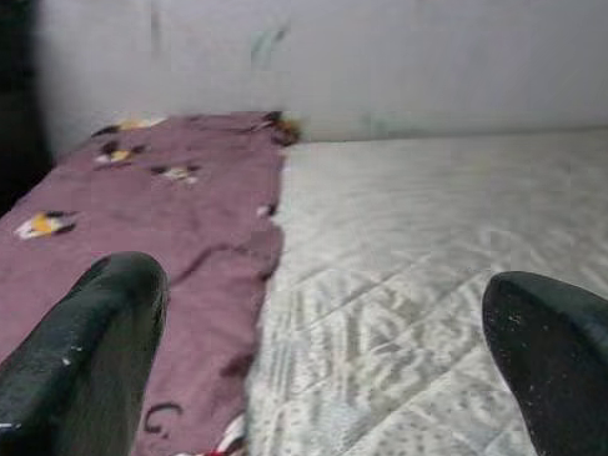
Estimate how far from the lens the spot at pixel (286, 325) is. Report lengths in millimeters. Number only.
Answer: 709
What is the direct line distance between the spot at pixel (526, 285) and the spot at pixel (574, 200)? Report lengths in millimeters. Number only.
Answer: 1069
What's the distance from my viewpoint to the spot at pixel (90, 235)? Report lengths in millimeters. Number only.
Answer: 963
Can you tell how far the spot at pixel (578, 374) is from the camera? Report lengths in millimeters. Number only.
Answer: 71
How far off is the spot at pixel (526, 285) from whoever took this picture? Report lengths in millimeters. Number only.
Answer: 88
